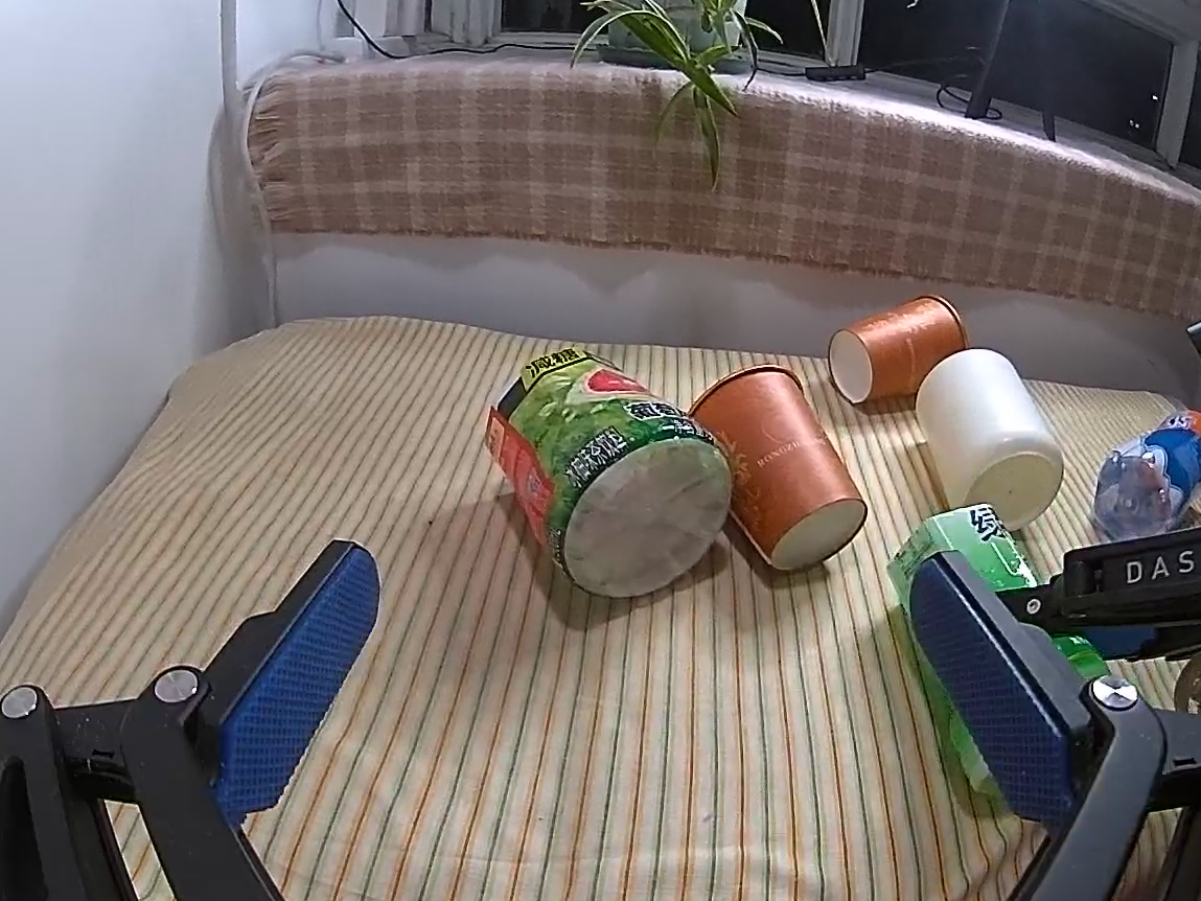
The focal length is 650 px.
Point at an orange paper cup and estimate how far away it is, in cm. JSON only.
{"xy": [781, 465], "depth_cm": 27.8}
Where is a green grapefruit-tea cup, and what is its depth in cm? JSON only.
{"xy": [621, 480], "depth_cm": 23.5}
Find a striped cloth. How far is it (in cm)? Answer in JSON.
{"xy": [531, 754], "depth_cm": 20.0}
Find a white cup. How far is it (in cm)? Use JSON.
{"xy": [993, 442], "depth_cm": 29.2}
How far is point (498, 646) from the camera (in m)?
0.24
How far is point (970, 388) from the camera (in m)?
0.33
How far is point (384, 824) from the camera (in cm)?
16.4
